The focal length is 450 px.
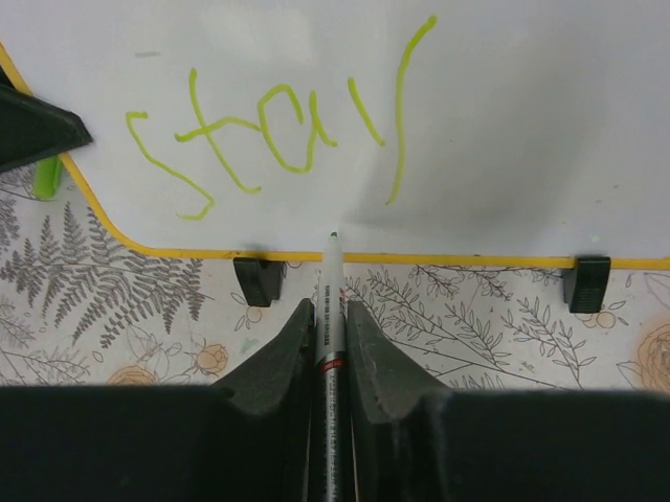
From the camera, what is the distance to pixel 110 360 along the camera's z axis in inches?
10.73

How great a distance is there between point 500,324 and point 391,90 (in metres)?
0.129

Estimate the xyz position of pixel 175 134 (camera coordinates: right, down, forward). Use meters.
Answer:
(-0.070, -0.051, 0.199)

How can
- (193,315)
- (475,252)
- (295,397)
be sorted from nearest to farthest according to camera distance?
(295,397), (475,252), (193,315)

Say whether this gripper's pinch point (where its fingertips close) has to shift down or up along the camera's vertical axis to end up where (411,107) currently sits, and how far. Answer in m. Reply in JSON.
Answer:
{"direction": "up", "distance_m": 0.073}

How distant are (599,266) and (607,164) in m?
0.045

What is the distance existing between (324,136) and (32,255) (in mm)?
236

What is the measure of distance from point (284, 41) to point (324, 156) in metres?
0.047

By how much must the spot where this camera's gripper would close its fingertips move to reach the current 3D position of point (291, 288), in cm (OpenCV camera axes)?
(-2.4, 0.1, 10.6)

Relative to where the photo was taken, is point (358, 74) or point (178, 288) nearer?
point (358, 74)

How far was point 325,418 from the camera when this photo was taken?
99 millimetres

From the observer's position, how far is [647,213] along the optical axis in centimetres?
17.6

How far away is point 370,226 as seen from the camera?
0.207 meters

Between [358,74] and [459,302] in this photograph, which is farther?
[459,302]

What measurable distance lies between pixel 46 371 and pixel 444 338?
24.4 cm

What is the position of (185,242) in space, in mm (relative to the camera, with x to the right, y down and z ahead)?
(-80, -5, 242)

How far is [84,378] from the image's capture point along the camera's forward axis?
0.274 m

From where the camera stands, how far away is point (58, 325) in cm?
28.6

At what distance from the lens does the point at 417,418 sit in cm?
4.0

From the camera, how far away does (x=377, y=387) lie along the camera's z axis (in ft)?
0.258

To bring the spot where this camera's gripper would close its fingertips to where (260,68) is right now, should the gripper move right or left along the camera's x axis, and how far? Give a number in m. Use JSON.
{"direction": "left", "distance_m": 0.028}

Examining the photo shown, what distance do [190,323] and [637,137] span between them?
9.22 inches

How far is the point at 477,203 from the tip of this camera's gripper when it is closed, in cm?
8.2

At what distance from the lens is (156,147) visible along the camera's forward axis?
0.205 m

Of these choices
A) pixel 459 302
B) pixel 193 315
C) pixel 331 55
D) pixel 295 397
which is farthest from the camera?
pixel 193 315

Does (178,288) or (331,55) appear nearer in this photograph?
(331,55)

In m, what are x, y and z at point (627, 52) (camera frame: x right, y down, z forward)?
(0.093, -0.063, 0.143)
